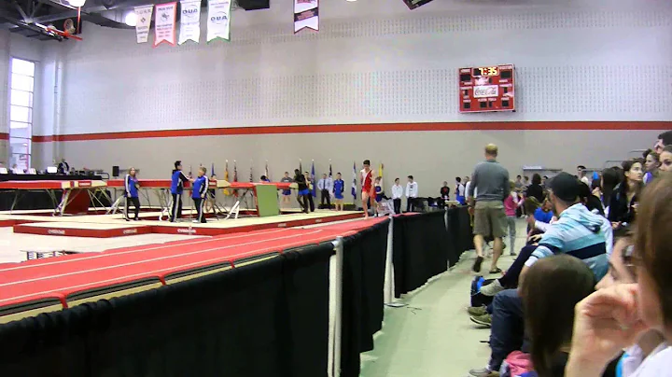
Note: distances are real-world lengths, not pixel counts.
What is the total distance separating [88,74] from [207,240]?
898 inches

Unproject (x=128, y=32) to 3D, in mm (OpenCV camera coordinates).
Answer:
(-10144, -7637, 22734)

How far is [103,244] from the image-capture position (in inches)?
304

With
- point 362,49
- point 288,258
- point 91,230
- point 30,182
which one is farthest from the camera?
point 362,49

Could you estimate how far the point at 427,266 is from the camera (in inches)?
256

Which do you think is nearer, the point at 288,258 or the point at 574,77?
the point at 288,258

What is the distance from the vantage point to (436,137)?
18828 millimetres

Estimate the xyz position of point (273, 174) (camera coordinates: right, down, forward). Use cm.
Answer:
(-280, -60, 2070)

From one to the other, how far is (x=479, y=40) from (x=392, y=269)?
51.9ft

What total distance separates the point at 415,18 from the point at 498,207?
577 inches

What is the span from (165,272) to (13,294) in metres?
0.50

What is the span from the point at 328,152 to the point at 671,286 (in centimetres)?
1945

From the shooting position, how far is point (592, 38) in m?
17.9

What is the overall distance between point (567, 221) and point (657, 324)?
2533mm

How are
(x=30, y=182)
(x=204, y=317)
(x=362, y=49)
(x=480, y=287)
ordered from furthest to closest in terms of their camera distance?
(x=362, y=49), (x=30, y=182), (x=480, y=287), (x=204, y=317)

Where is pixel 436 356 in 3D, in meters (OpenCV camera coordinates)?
(0.80, 1.35, 3.72)

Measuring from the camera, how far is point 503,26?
18453mm

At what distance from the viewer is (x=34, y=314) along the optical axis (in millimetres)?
1241

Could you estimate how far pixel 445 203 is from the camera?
1745 cm

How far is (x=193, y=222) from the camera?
35.5 ft

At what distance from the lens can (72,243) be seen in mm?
7617

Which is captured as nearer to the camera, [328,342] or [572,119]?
[328,342]

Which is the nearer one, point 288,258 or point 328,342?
point 288,258
